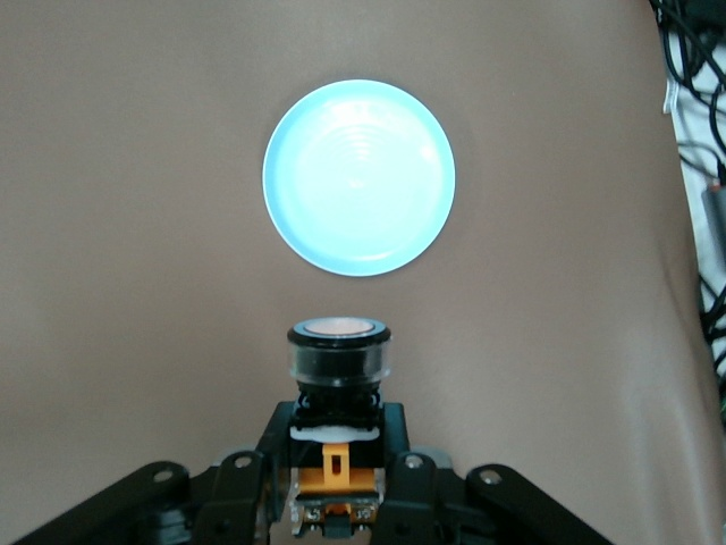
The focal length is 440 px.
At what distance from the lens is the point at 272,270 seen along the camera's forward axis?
0.455 meters

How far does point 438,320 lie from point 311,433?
1.144 feet

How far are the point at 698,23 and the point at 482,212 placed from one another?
0.877ft

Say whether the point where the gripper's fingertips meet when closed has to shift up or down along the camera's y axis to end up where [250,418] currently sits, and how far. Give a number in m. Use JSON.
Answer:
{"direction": "down", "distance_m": 0.093}

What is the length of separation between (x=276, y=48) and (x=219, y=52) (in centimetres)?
5.4

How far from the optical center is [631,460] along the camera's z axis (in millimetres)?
504

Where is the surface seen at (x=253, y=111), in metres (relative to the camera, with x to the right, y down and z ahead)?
(-0.110, -0.161, 0.428)

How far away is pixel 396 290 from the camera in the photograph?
1.516 feet

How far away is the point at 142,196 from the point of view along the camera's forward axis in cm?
43.8

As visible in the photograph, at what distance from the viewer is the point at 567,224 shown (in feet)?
1.493

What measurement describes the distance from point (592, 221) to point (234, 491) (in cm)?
45.4

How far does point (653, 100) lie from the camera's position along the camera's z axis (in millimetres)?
436

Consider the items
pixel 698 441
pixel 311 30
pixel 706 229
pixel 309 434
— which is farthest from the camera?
pixel 698 441

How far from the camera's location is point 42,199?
0.436 m

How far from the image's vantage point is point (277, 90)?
1.393 ft

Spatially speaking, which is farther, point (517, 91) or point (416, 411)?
point (416, 411)

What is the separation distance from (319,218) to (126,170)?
7.74 inches

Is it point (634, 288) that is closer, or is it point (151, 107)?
point (151, 107)

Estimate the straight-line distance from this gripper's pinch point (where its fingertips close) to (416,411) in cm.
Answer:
34.0

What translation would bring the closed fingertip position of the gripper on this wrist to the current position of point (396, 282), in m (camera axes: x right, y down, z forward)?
(0.041, -0.057, 0.296)

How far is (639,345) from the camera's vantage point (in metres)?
0.480

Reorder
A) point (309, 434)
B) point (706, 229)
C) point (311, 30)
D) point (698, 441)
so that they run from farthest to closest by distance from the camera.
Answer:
point (698, 441), point (706, 229), point (311, 30), point (309, 434)

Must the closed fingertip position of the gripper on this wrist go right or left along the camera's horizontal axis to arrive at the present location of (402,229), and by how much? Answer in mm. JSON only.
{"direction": "right", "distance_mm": 46}

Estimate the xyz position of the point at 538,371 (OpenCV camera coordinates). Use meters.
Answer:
(0.189, 0.104, 0.482)

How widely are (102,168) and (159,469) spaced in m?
0.414

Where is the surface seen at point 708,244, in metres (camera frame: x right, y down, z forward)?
(0.364, -0.035, 0.464)
